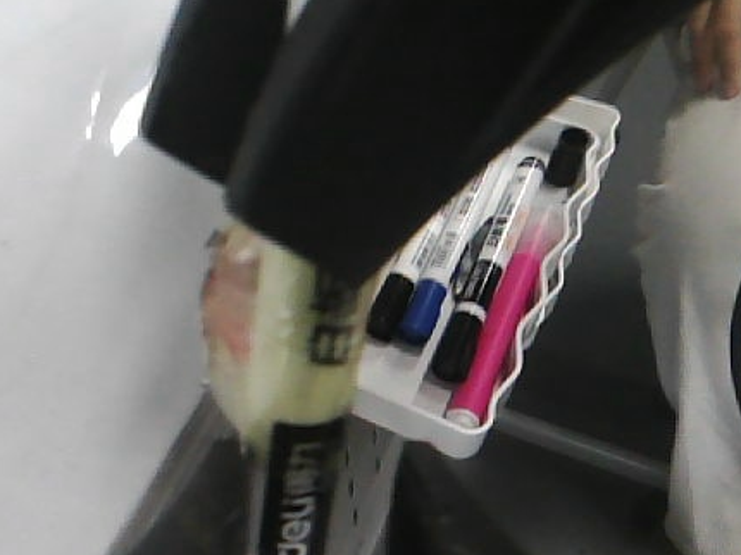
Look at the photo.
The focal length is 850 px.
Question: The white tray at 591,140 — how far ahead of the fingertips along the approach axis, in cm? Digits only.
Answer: 40.8

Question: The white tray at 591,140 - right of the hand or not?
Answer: yes

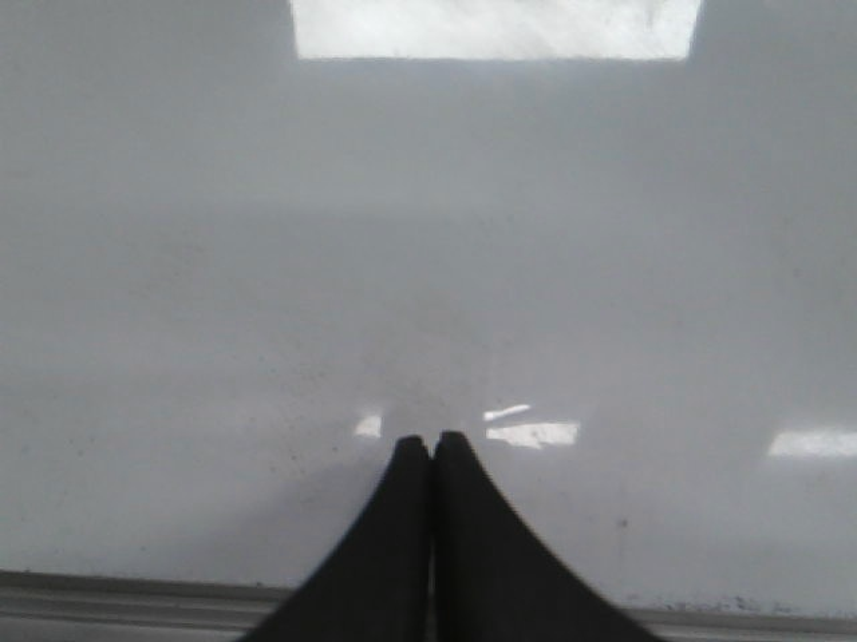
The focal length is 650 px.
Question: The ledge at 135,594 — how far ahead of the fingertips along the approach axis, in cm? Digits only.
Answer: 1.0

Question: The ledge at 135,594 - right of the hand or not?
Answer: no

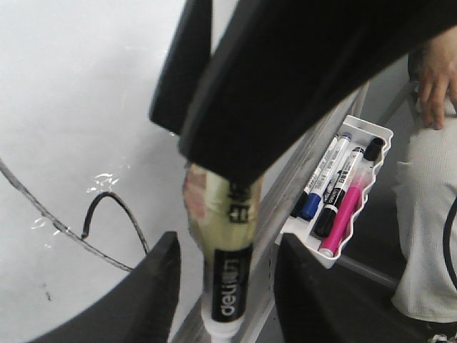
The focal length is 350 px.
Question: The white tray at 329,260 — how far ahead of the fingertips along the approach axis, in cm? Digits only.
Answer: 19.9

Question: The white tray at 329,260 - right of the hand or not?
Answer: yes

